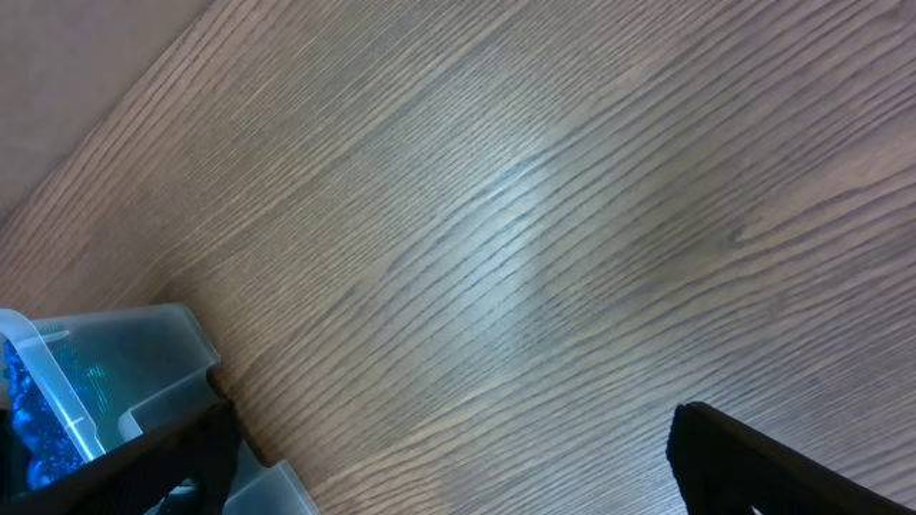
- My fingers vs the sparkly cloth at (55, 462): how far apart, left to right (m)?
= 0.262 to the left
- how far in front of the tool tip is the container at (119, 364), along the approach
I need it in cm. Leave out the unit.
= 19.5
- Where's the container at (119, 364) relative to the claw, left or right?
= left
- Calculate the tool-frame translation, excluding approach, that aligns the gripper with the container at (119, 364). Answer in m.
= 0.242 to the left, then 0.137 down
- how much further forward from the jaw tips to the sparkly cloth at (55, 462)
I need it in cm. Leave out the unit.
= 14.5
